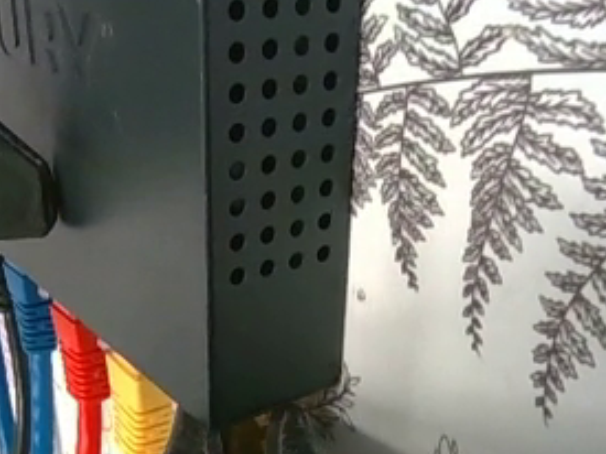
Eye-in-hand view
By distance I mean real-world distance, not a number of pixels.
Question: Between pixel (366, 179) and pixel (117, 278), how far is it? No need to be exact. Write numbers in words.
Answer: Four centimetres

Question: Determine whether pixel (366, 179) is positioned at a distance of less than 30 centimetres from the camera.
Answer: Yes

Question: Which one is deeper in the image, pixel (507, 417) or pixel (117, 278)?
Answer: Pixel (117, 278)

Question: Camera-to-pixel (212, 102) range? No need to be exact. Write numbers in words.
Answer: Eleven centimetres

